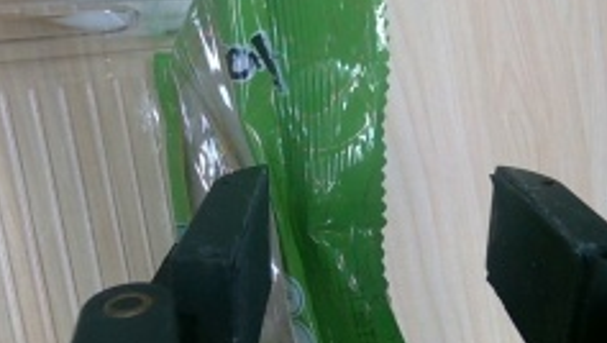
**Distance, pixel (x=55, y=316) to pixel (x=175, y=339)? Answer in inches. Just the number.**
7.3

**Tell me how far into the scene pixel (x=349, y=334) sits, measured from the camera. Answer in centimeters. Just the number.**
9.0

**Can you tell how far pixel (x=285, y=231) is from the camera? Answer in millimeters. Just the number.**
92

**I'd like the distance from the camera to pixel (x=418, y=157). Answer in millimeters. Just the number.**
277

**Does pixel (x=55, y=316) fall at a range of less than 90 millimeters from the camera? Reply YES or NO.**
NO.

